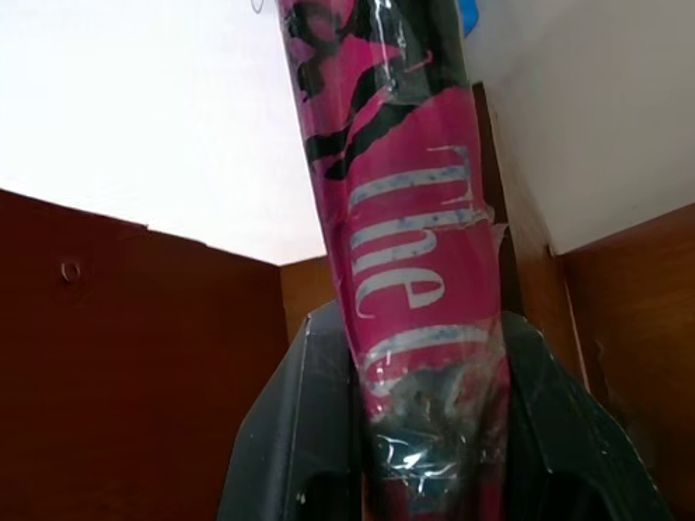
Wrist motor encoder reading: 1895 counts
**From the camera, how far is the pink cover at x=407, y=203? Measure in cm. Answer in JSON.**
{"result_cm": 6.2}

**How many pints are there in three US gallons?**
There are 24 US pints in three US gallons.

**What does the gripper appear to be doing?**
Holding a wrapped item

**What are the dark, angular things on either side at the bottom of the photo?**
They look like the jaws of the gripper.

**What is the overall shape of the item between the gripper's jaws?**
Long and narrow

**Tell me the distance between the camera and point x=373, y=115. Measure in cm. Answer in JSON.**
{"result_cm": 6.4}

**How far into the scene is point x=386, y=46, counting from the camera? Measure in cm. Answer in JSON.**
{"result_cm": 6.3}

**How much distance separates the camera from point x=341, y=144? Measure in cm. Answer in JSON.**
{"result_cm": 6.7}

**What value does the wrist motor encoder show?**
1895 counts

